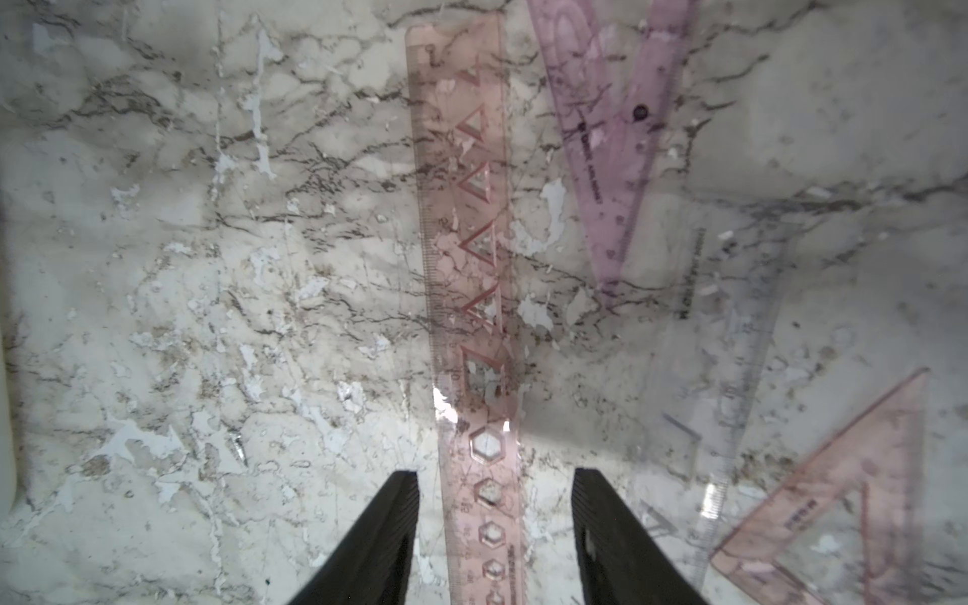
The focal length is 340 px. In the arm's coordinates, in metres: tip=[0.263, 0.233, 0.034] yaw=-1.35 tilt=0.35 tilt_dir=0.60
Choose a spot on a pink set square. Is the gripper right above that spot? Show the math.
Pink set square: at (848, 497)
Spot straight below the gripper: (499, 438)
Gap right in the image ≈ 0.113 m
Gap up in the image ≈ -0.010 m
Image right, in the arm's axes = (cos(yaw), sin(yaw)) = (cos(-1.35), sin(-1.35)) = (0.219, -0.976)
Image up, in the arm's axes = (-sin(yaw), cos(yaw)) = (0.976, 0.219)
Move = gap right × image right + gap up × image up = 0.113 × (0.219, -0.976) + (-0.010) × (0.976, 0.219) = (0.015, -0.112) m
Target = tip + move = (0.263, 0.233) + (0.015, -0.112) = (0.278, 0.121) m
Distance to move = √(0.015² + (-0.112)²) = 0.113 m
Lined up (within 0.02 m)? 0.113 ≥ 0.02, so no
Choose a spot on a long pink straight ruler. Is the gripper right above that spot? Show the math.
Long pink straight ruler: at (467, 250)
Spot straight below the gripper: (499, 438)
Gap right in the image ≈ -0.011 m
Gap up in the image ≈ 0.063 m
Image right, in the arm's axes = (cos(yaw), sin(yaw)) = (cos(-1.35), sin(-1.35)) = (0.219, -0.976)
Image up, in the arm's axes = (-sin(yaw), cos(yaw)) = (0.976, 0.219)
Move = gap right × image right + gap up × image up = -0.011 × (0.219, -0.976) + 0.063 × (0.976, 0.219) = (0.059, 0.025) m
Target = tip + move = (0.263, 0.233) + (0.059, 0.025) = (0.322, 0.258) m
Distance to move = √(0.059² + 0.025²) = 0.064 m
Lined up (within 0.02 m)? 0.064 ≥ 0.02, so no
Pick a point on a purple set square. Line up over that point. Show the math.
Purple set square: at (613, 132)
Spot straight below the gripper: (499, 438)
Gap right in the image ≈ 0.034 m
Gap up in the image ≈ 0.096 m
Image right, in the arm's axes = (cos(yaw), sin(yaw)) = (cos(-1.35), sin(-1.35)) = (0.219, -0.976)
Image up, in the arm's axes = (-sin(yaw), cos(yaw)) = (0.976, 0.219)
Move = gap right × image right + gap up × image up = 0.034 × (0.219, -0.976) + 0.096 × (0.976, 0.219) = (0.101, -0.012) m
Target = tip + move = (0.263, 0.233) + (0.101, -0.012) = (0.364, 0.221) m
Distance to move = √(0.101² + (-0.012)²) = 0.102 m
Lined up already (within 0.02 m)? 0.102 ≥ 0.02, so no
